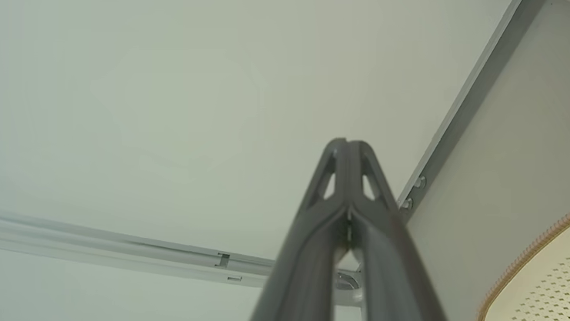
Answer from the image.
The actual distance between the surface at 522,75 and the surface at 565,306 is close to 17.6 inches.
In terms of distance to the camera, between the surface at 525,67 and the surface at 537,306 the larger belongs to the surface at 525,67.
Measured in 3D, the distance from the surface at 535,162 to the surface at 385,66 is 13.6 inches.
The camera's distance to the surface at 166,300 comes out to 38.3 inches.
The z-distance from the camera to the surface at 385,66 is 30.7 inches.
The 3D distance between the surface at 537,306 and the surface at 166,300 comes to 31.2 inches.
